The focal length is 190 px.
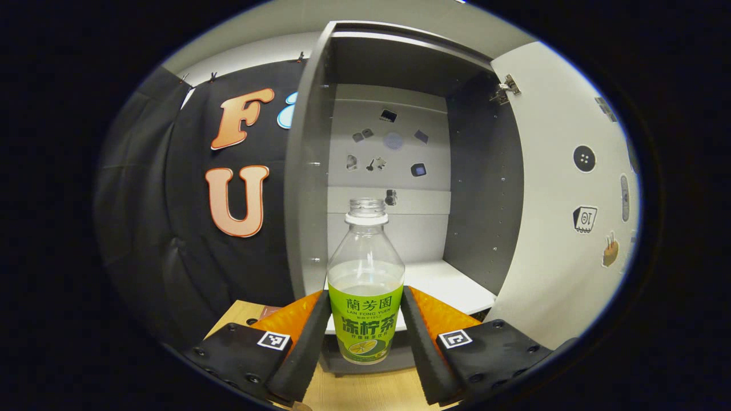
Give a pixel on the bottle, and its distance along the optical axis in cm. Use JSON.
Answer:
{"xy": [365, 297], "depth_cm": 10.7}

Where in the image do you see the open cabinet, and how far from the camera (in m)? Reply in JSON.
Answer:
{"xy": [394, 188], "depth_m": 0.512}

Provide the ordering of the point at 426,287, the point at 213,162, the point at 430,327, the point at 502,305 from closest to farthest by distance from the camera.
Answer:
the point at 430,327 < the point at 502,305 < the point at 426,287 < the point at 213,162

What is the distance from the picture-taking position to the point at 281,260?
664 mm

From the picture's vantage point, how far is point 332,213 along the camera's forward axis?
492 millimetres

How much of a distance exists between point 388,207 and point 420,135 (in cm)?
28.2

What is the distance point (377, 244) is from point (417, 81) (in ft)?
1.915

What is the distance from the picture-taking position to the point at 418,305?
10.6 centimetres

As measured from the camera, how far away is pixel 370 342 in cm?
11.4

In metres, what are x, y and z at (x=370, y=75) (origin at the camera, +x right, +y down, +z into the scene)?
(0.015, -0.458, 0.414)

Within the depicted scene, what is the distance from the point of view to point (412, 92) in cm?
50.1

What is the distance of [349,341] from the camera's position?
4.61 inches

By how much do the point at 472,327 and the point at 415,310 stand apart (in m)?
0.043

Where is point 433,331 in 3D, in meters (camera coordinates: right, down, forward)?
(0.037, 0.077, 0.073)

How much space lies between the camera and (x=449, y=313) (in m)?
0.089

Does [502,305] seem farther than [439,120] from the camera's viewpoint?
No

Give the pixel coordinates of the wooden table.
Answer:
[365, 394]

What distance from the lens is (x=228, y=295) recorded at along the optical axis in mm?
654

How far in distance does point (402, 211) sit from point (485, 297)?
0.338m

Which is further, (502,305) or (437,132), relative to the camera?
(437,132)
